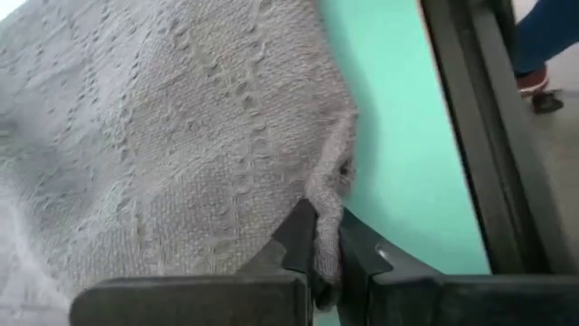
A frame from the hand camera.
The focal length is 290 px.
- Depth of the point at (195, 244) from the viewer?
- 119 mm
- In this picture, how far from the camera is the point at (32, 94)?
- 177 mm
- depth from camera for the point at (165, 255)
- 122 mm
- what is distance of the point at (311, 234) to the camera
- 79 mm
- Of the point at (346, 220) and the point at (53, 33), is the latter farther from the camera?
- yes
